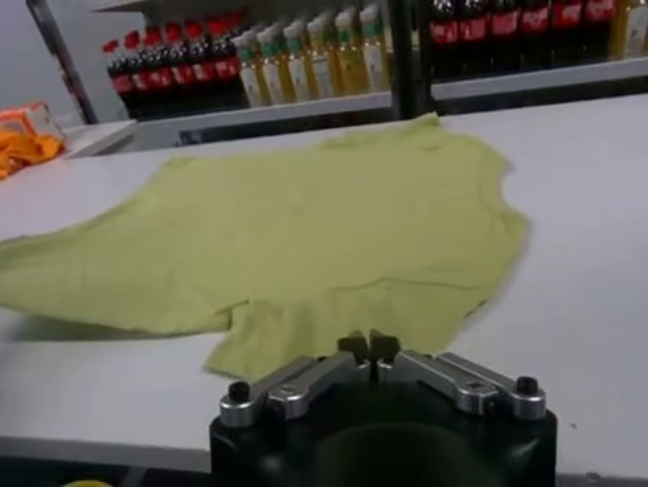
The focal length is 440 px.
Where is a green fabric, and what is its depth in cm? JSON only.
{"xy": [290, 248], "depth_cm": 44.5}
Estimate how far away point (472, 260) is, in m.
0.376
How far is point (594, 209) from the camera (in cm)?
41.7
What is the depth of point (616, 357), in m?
0.273
